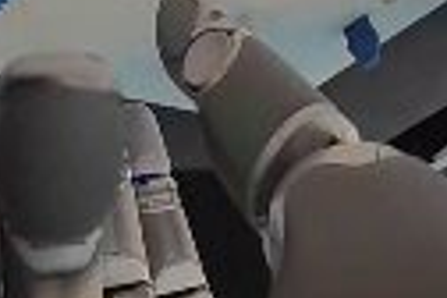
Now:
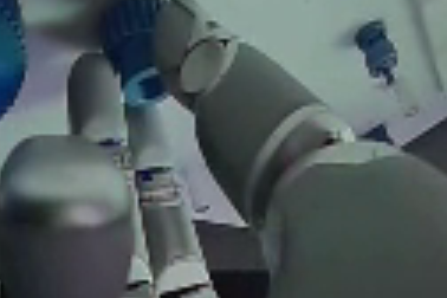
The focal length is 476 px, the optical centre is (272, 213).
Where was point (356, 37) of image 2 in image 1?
out of view
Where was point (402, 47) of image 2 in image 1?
out of view
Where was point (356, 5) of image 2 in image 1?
out of view
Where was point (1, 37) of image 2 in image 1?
out of view
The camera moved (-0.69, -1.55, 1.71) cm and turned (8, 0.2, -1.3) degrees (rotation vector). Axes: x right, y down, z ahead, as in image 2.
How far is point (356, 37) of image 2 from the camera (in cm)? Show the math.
Match in image 1: out of view, so can't triangulate
Estimated depth ≈ 18.9 cm
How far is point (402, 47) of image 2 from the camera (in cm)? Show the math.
Match in image 1: out of view, so can't triangulate
Estimated depth ≈ 21.2 cm
